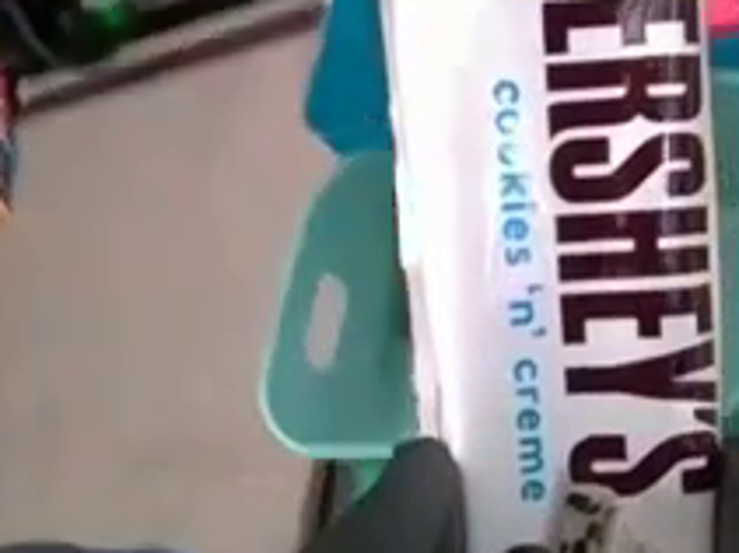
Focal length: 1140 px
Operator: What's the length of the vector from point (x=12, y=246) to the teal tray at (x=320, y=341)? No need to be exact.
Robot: Roughly 6 ft.
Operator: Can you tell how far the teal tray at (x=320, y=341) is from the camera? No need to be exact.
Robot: Looks like 1 ft.
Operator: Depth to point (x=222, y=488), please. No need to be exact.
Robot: Close to 5 ft.
